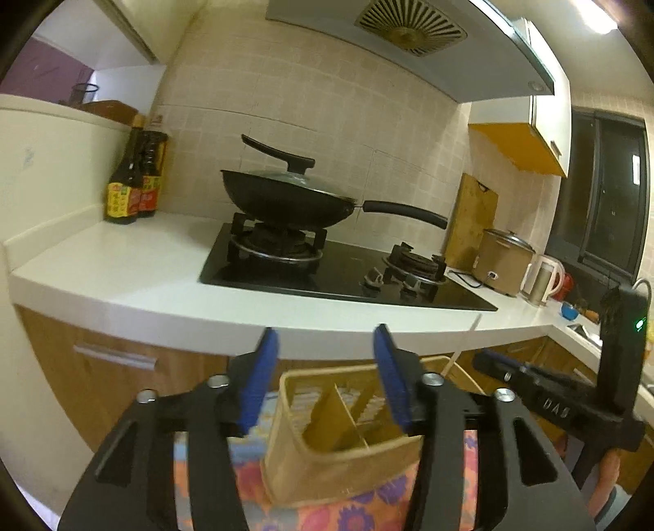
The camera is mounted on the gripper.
Point (294, 433) appears at a camera distance of 12.3cm.
Point (465, 259) appears at a camera distance of 110.3cm.
Point (299, 188) appears at a camera distance of 41.2cm.
